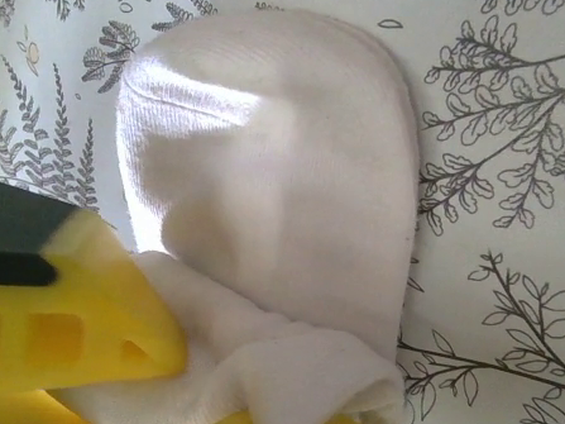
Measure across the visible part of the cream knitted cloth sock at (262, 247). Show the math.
Actual size ≈ 7.8 cm
Edges: (230, 411), (310, 13)
Size in pixels = √((310 − 230)² + (411 − 13)²) = 406 px
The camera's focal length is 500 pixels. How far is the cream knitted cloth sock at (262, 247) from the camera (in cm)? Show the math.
Distance = focal length × actual size ÷ size in pixels = 500 × 7.8 ÷ 406 = 9.6 cm
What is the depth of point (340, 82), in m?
0.092
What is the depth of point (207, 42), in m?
0.106
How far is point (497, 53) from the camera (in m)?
0.080
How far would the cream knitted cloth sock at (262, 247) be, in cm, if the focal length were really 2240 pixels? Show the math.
Distance = focal length × actual size ÷ size in pixels = 2240 × 7.8 ÷ 406 = 43.0 cm
